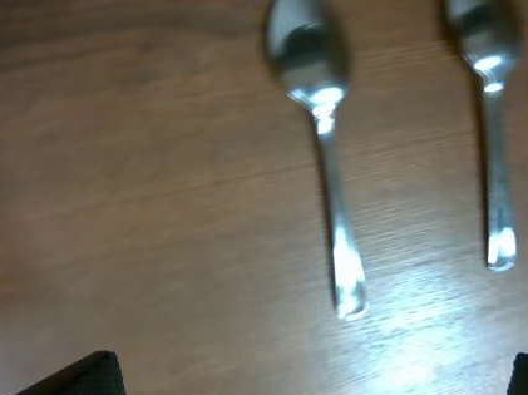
- does the spoon at column 307, row 52 fall within 400 millimeters of gripper tips
Yes or no?
= Yes.
